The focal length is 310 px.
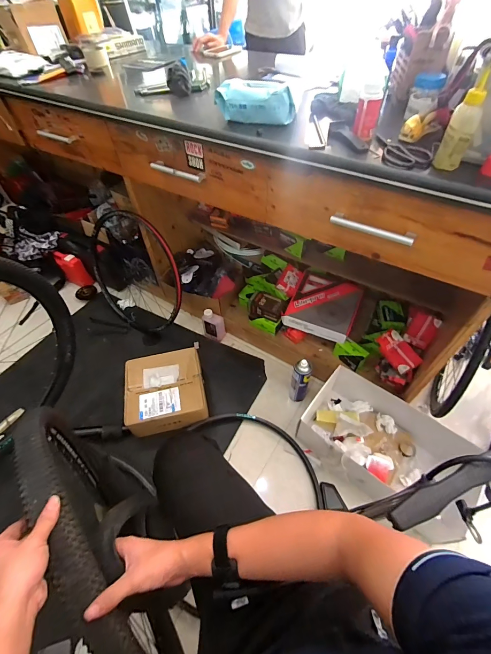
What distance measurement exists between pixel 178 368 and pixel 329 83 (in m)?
1.086

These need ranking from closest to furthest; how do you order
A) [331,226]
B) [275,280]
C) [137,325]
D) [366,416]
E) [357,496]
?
[331,226]
[357,496]
[366,416]
[275,280]
[137,325]

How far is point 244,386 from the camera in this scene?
4.265 feet

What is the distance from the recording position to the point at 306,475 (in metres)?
1.039

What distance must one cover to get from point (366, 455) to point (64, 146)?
160.1cm

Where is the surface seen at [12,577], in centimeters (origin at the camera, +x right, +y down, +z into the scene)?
(-25.9, 27.9, 33.9)

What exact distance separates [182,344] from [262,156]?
3.158 feet

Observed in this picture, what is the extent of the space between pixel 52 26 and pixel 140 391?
60.50 inches

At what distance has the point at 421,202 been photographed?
611 millimetres

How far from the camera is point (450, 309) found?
38.87 inches

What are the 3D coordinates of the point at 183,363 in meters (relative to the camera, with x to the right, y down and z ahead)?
(-0.242, 0.142, 1.198)

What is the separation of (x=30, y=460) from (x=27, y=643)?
0.225 metres

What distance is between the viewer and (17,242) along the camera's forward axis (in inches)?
69.85

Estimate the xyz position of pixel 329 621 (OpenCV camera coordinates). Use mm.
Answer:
(108, 378, 392)

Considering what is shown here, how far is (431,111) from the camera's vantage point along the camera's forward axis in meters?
0.634

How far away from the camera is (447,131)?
1.750 ft

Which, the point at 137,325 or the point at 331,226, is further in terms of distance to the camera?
the point at 137,325

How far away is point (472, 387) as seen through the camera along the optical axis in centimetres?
133.6

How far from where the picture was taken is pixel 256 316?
1.283m

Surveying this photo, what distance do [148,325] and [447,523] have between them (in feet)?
4.392

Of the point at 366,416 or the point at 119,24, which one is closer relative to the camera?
the point at 366,416

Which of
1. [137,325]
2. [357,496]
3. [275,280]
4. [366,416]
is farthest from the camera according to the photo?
[137,325]

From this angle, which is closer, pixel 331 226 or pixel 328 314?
pixel 331 226
